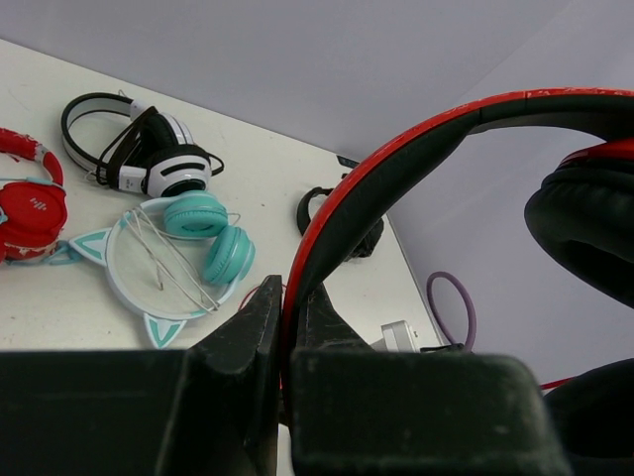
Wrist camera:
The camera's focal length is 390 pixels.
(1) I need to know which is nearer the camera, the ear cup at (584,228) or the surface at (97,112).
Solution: ear cup at (584,228)
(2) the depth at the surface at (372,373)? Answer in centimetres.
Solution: 3.4
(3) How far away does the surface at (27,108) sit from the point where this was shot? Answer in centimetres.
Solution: 53.6
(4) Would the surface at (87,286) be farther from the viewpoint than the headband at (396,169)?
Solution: Yes
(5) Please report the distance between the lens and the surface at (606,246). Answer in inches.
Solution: 4.8
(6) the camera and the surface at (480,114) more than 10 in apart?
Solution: No
